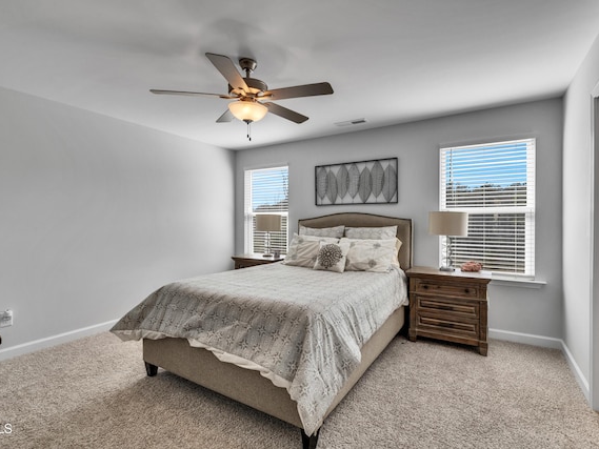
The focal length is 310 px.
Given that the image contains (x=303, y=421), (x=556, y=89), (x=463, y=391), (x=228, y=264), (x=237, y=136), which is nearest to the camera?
(x=303, y=421)

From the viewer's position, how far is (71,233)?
11.6 ft

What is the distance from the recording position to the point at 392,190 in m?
4.00

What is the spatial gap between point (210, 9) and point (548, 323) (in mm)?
4032

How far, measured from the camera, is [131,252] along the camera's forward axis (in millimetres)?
4086

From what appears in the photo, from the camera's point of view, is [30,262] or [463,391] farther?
[30,262]

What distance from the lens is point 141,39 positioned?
2178 mm

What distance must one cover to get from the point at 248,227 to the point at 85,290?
8.23 ft

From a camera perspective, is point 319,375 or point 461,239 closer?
point 319,375

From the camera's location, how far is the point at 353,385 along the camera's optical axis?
223 centimetres

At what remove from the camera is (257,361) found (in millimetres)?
1877

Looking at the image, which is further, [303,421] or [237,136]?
[237,136]

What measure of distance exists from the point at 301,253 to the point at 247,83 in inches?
78.7

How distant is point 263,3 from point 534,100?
2.96 metres

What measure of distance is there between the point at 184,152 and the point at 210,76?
2219 mm

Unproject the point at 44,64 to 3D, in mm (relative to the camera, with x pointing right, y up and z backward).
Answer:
(-2013, 1269, -2582)

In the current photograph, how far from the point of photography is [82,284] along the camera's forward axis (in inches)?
143

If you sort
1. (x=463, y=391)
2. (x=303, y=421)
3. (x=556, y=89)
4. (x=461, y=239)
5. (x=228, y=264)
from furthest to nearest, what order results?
(x=228, y=264) → (x=461, y=239) → (x=556, y=89) → (x=463, y=391) → (x=303, y=421)

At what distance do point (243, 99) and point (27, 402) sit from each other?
269 cm

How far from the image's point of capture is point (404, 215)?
3.92 m

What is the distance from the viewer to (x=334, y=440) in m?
1.83

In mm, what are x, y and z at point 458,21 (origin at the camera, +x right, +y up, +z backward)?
(998, 1273, -1908)

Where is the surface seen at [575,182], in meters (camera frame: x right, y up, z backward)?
(2.35, 0.36, -2.54)
